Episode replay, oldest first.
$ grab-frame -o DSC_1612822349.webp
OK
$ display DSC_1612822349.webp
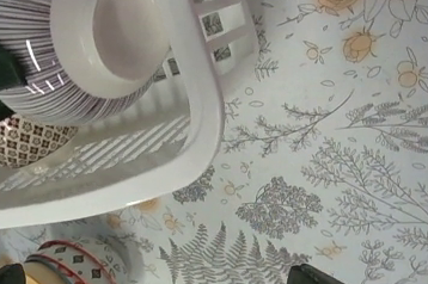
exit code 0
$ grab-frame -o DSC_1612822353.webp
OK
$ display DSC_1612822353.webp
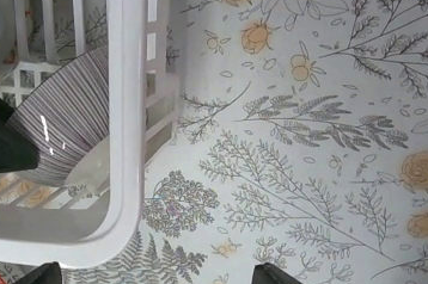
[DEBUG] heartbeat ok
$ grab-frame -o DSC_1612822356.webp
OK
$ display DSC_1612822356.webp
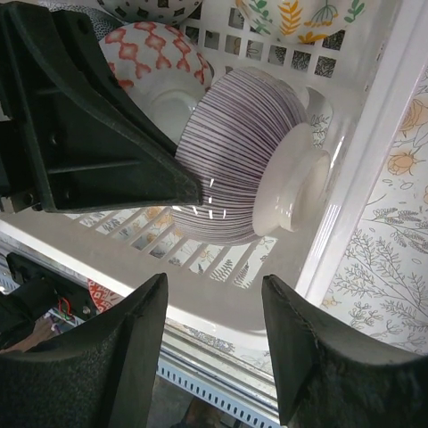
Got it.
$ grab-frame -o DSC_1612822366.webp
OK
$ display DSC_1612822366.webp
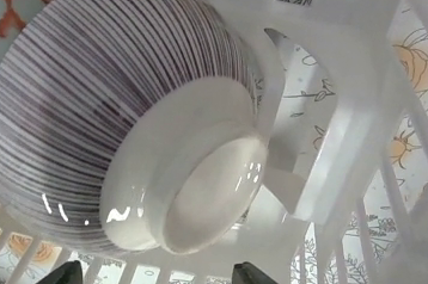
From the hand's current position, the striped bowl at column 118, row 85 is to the left.
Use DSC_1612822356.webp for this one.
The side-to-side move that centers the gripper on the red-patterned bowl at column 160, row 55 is 3.8 cm left.
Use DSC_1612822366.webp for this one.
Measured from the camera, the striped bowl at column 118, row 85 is 13.8 cm away.
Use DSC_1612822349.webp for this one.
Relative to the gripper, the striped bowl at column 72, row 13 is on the left.
